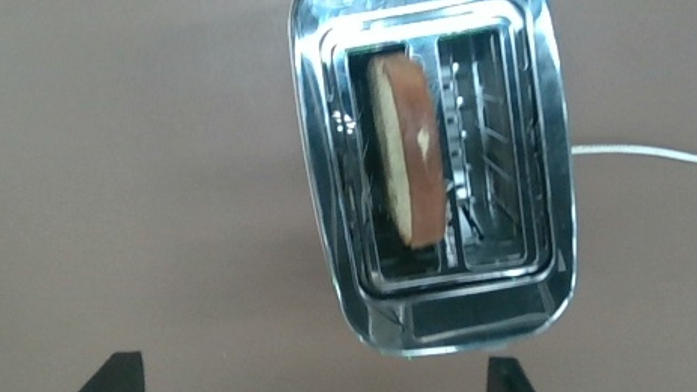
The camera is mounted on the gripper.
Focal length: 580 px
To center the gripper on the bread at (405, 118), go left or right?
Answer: Right.
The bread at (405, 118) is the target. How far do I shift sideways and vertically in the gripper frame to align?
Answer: The gripper should go 3.4 centimeters right and 6.4 centimeters up.
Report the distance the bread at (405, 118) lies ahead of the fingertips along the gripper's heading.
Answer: Around 13.1 centimeters forward.
